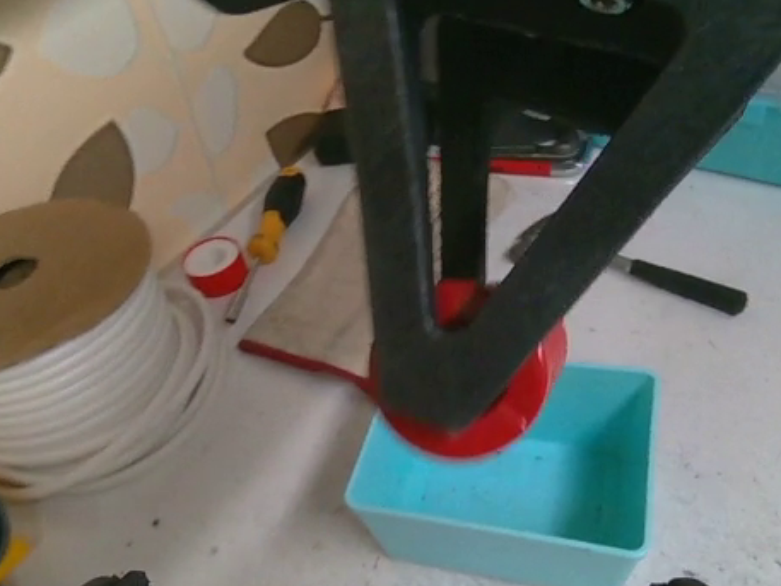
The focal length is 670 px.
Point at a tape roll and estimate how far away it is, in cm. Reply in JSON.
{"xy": [214, 265], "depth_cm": 56.6}
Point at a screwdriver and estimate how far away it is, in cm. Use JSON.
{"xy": [282, 200], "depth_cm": 59.3}
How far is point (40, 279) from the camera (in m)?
0.42
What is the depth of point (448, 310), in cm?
9.6
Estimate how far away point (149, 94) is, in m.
0.55
